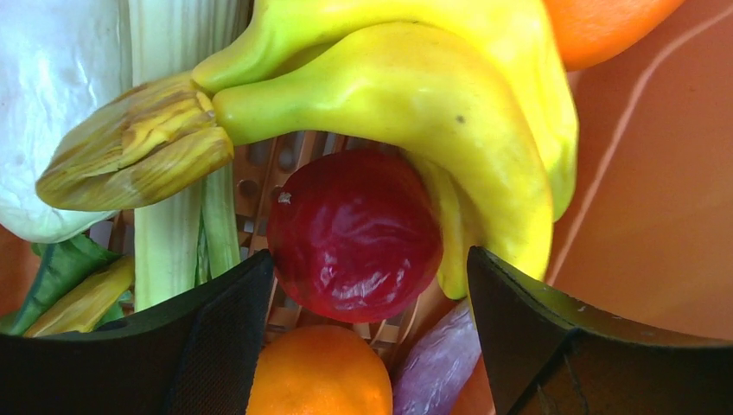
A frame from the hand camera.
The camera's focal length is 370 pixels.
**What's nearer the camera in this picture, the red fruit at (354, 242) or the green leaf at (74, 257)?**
It looks like the red fruit is nearer.

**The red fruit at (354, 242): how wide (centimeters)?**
Somewhere near 6.0 cm.

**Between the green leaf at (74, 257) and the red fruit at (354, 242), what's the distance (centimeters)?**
About 12.6 cm.

